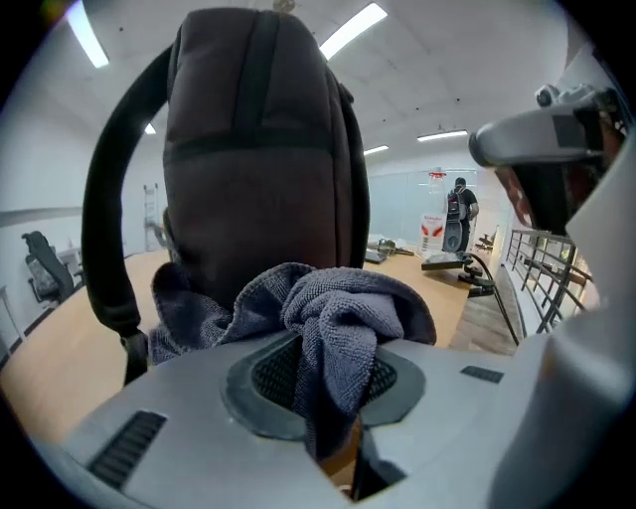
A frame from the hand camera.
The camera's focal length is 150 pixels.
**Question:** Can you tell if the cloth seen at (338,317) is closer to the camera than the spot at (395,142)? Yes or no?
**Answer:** yes

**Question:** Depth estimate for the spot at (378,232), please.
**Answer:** about 537 cm

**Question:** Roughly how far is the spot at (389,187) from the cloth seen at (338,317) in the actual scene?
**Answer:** about 580 cm

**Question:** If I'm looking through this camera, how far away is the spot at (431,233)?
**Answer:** about 44 cm

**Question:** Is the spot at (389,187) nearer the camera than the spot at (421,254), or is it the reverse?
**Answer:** the spot at (421,254)

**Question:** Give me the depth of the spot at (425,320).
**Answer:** about 9 cm

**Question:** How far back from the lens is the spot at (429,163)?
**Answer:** about 356 cm

